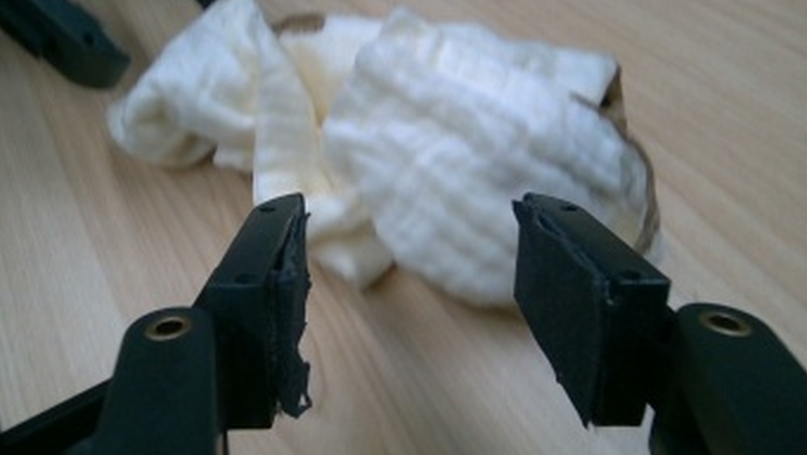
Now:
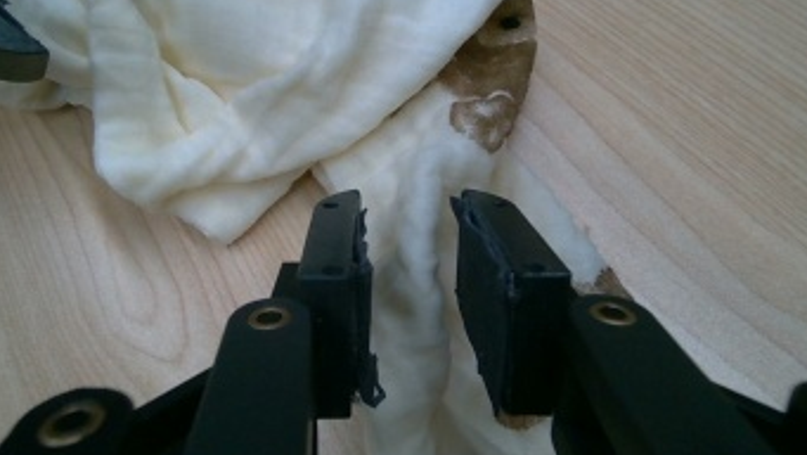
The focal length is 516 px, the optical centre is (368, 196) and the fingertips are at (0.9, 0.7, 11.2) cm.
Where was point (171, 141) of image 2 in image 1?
[319, 193]
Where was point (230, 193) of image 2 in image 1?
[372, 241]
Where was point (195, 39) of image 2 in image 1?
[344, 105]
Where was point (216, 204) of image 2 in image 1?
[358, 250]
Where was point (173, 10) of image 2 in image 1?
[324, 81]
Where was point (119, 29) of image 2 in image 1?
[285, 96]
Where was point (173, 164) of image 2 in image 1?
[326, 215]
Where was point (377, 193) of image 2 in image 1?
[495, 246]
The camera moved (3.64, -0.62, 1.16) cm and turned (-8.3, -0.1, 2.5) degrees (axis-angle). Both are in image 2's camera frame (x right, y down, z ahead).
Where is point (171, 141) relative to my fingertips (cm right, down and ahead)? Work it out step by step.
Match in image 1: (319, 193)
Lens distortion: small
With the camera's turn undone = (319, 193) rotated by (8.3, 0.1, -2.5) degrees = (318, 120)
Disparity in x = 318 - 171 = 147 px
Pixels from centre = 318 - 368 = -50 px
Depth = (focal length * move right - pixels from centre * move ahead) / disparity = (516 * 3.64 - (-50) * 1.16) / 147 = (1878.24 - (-58)) / 147 = 1936.24 / 147 = 13.2 cm
Right of the camera = (x - centre x) * depth / focal length = (171 - 368) * 13.2 / 516 = -5.0 cm
Down from the camera = (y - centre y) * depth / focal length = (141 - 196) * 13.2 / 516 = -1.4 cm
Offset = (right, down, depth) - fingertips = (-5.0, -1.4, 13.2) - (0.9, 0.7, 11.2) = (-5.9, -2.1, 2.0) cm
Is that point where the fingertips would close? no
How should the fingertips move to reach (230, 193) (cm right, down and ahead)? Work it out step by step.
Match in image 1: (372, 241)
Lens distortion: small
With the camera's turn undone = (372, 241) rotated by (8.3, 0.1, -2.5) degrees = (373, 166)
Disparity in x = 373 - 230 = 143 px
Pixels from centre = 373 - 368 = 5 px
Depth = (focal length * move right - pixels from centre * move ahead) / disparity = (516 * 3.64 - 5 * 1.16) / 143 = (1878.24 - 5.8) / 143 = 1872.44 / 143 = 13.1 cm
Right of the camera = (x - centre x) * depth / focal length = (230 - 368) * 13.1 / 516 = -3.5 cm
Down from the camera = (y - centre y) * depth / focal length = (193 - 196) * 13.1 / 516 = -0.1 cm
Offset = (right, down, depth) - fingertips = (-3.5, -0.1, 13.1) - (0.9, 0.7, 11.2) = (-4.4, -0.8, 1.9) cm
Is that point where the fingertips would close? no
